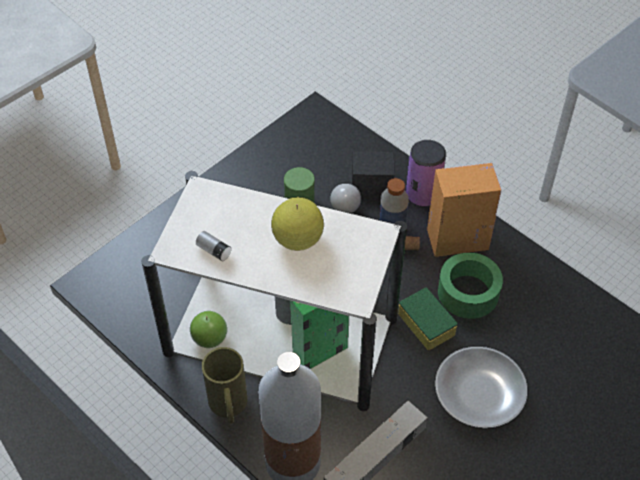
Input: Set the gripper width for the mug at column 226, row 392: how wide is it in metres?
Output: 0.06m
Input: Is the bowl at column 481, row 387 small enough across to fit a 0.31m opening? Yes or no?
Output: yes
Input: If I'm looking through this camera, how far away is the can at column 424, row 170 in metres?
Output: 1.87m
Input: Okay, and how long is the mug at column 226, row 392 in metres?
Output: 0.12m
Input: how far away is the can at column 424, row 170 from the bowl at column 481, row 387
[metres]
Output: 0.41m
